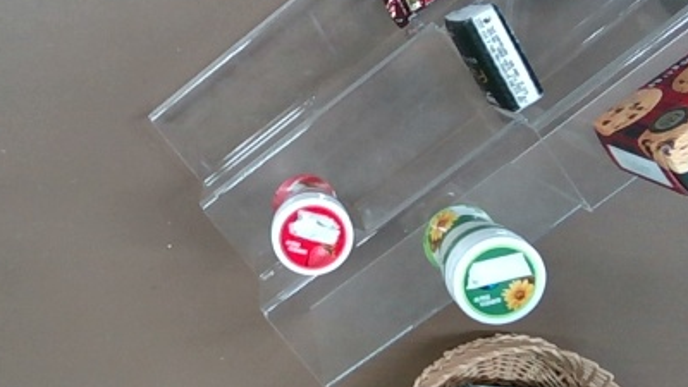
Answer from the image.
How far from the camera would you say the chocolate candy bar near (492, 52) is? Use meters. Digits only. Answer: 0.435
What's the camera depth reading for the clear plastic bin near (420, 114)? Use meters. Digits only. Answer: 0.602
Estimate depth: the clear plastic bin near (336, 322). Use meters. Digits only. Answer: 0.577
